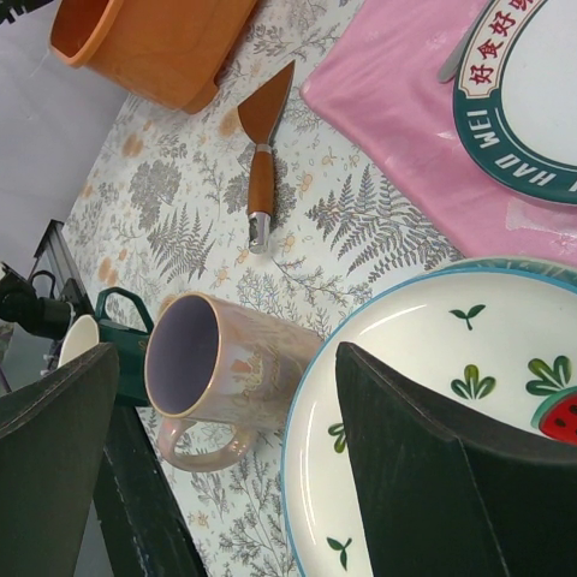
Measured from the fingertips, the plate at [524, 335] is 17cm away.
